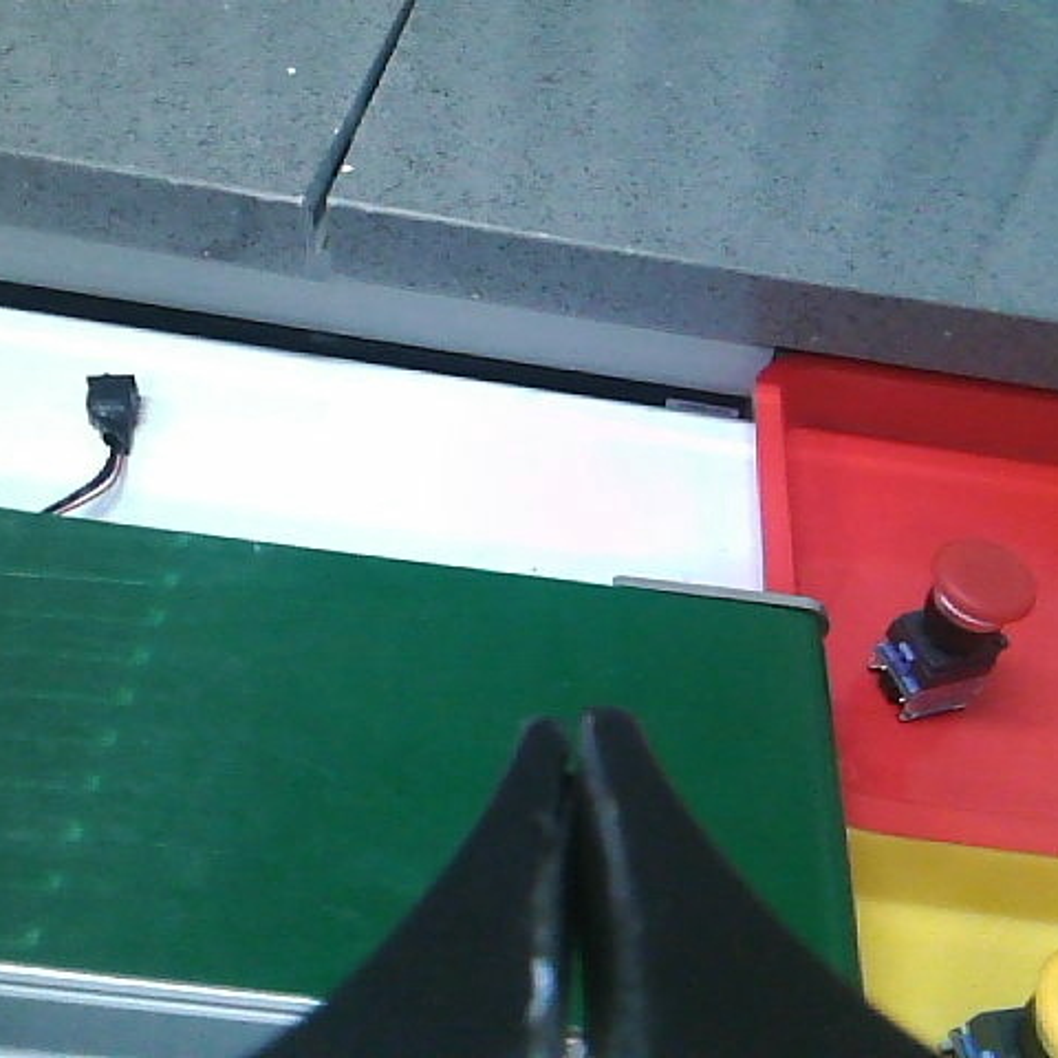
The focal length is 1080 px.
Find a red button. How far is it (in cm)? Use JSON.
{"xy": [986, 589], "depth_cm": 39.6}
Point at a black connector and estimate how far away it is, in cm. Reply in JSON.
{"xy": [115, 402], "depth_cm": 49.1}
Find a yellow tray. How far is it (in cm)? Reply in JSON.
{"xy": [962, 924], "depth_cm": 38.8}
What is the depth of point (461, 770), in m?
0.33
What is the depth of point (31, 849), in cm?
30.0
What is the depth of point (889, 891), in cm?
38.9
